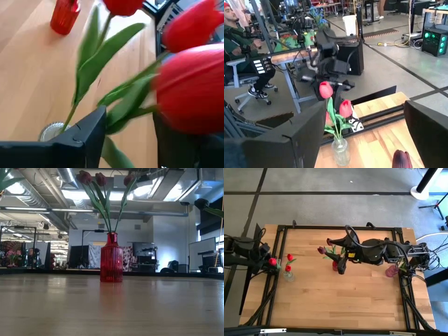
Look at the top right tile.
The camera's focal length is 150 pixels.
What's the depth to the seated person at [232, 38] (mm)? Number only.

1815

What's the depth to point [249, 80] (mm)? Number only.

2134

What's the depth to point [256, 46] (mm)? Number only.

1916

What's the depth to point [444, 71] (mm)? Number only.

2435

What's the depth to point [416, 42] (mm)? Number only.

3488

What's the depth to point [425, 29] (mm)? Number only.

3063

